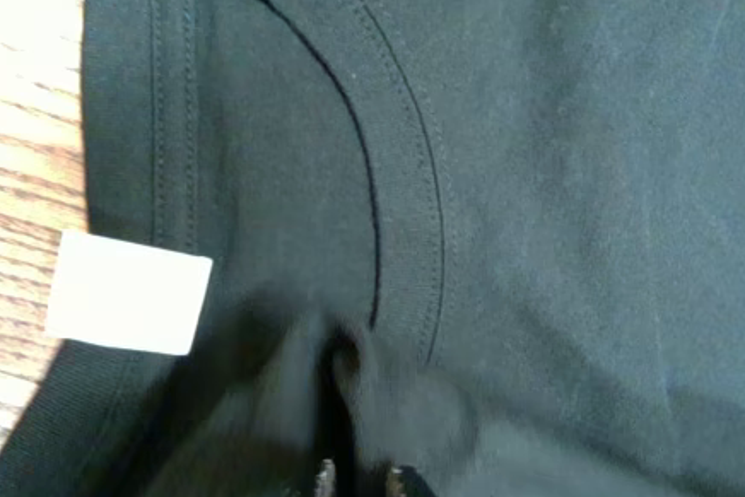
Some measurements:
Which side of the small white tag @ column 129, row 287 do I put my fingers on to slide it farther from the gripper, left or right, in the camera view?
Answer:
right
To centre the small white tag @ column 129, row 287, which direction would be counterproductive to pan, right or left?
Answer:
right
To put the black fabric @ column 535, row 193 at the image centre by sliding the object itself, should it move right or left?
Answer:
left
